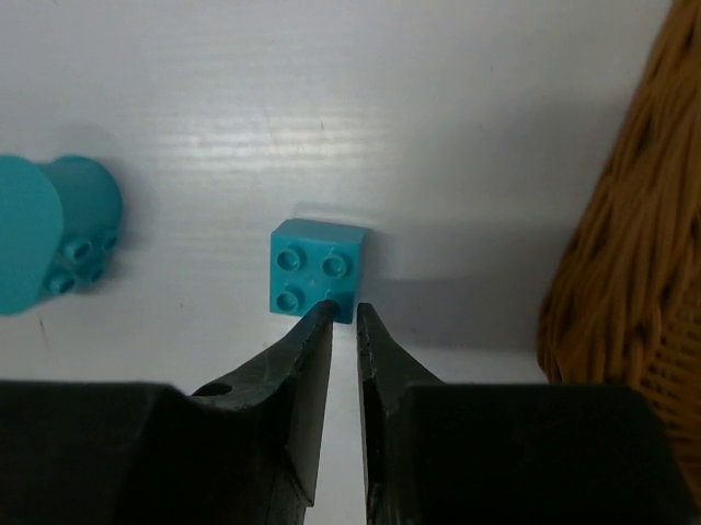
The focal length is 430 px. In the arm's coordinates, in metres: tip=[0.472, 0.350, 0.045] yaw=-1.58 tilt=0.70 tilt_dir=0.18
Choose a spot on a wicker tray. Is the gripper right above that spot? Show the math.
Wicker tray: at (624, 252)
Spot straight below the gripper: (348, 307)
Error right in the image ≈ 0.078 m
Error up in the image ≈ 0.028 m
Image right, in the arm's axes = (cos(yaw), sin(yaw)) = (cos(-1.58), sin(-1.58)) = (-0.009, -1.000)
Image up, in the arm's axes = (-sin(yaw), cos(yaw)) = (1.000, -0.009)
Move = error right × image right + error up × image up = 0.078 × (-0.009, -1.000) + 0.028 × (1.000, -0.009) = (0.027, -0.078) m
Target = tip + move = (0.472, 0.350) + (0.027, -0.078) = (0.499, 0.272) m
Distance to move = √(0.027² + (-0.078)²) = 0.083 m
Lined up (within 0.02 m)? 0.083 ≥ 0.02, so no
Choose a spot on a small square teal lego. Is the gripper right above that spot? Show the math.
Small square teal lego: at (315, 275)
Spot straight below the gripper: (348, 307)
Error right in the image ≈ -0.011 m
Error up in the image ≈ 0.012 m
Image right, in the arm's axes = (cos(yaw), sin(yaw)) = (cos(-1.58), sin(-1.58)) = (-0.009, -1.000)
Image up, in the arm's axes = (-sin(yaw), cos(yaw)) = (1.000, -0.009)
Move = error right × image right + error up × image up = -0.011 × (-0.009, -1.000) + 0.012 × (1.000, -0.009) = (0.012, 0.011) m
Target = tip + move = (0.472, 0.350) + (0.012, 0.011) = (0.484, 0.361) m
Distance to move = √(0.012² + 0.011²) = 0.016 m
Lined up (within 0.02 m)? 0.016 < 0.02, so yes
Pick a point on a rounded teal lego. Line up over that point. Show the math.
Rounded teal lego: at (55, 242)
Spot straight below the gripper: (348, 307)
Error right in the image ≈ -0.097 m
Error up in the image ≈ 0.025 m
Image right, in the arm's axes = (cos(yaw), sin(yaw)) = (cos(-1.58), sin(-1.58)) = (-0.009, -1.000)
Image up, in the arm's axes = (-sin(yaw), cos(yaw)) = (1.000, -0.009)
Move = error right × image right + error up × image up = -0.097 × (-0.009, -1.000) + 0.025 × (1.000, -0.009) = (0.026, 0.097) m
Target = tip + move = (0.472, 0.350) + (0.026, 0.097) = (0.498, 0.447) m
Distance to move = √(0.026² + 0.097²) = 0.100 m
Lined up before moving (within 0.02 m)? 0.100 ≥ 0.02, so no
